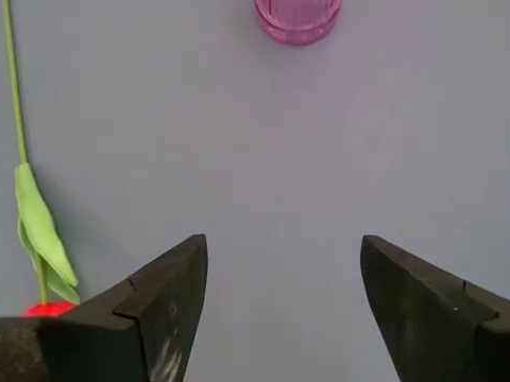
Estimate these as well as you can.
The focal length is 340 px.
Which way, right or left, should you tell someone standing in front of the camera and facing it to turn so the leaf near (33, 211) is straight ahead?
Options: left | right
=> right
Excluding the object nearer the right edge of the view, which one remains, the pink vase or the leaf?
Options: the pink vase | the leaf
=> the leaf
